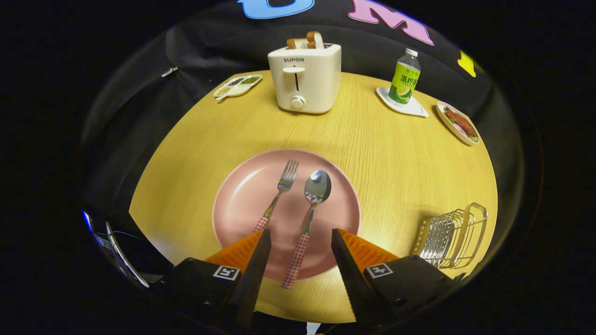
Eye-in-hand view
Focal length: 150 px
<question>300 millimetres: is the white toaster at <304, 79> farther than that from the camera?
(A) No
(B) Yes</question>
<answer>(A) No</answer>
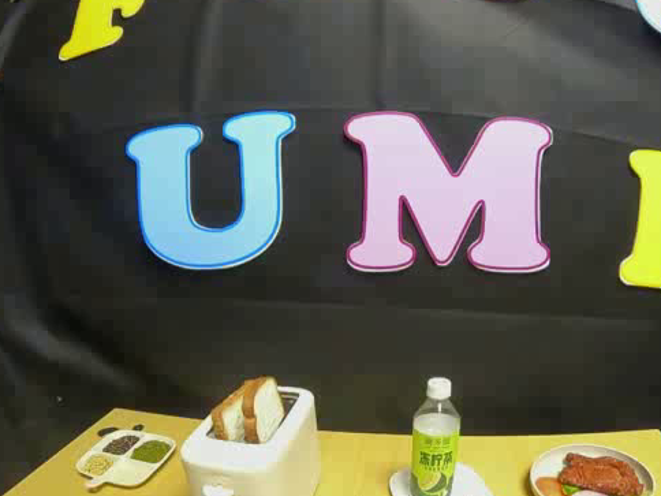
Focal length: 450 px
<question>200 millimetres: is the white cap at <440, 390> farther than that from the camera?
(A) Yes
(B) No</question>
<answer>(A) Yes</answer>
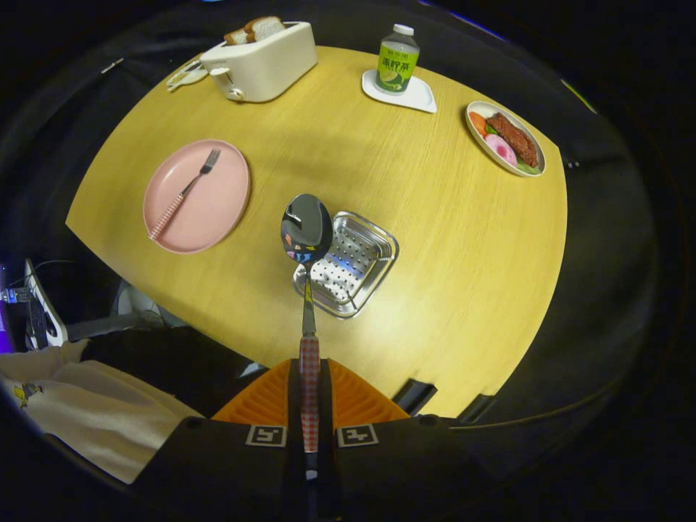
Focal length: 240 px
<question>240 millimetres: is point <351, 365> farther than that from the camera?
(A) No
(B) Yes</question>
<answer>(B) Yes</answer>
